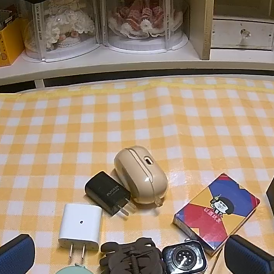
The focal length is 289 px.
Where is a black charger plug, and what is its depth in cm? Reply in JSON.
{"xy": [107, 193], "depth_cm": 32.1}
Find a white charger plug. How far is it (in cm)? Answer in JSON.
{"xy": [80, 226], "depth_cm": 29.0}
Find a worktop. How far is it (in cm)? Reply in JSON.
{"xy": [168, 120], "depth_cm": 41.2}
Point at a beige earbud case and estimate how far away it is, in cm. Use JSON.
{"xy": [139, 180], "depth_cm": 31.4}
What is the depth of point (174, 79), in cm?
47.2
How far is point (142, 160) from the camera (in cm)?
32.8
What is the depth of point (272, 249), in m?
0.29
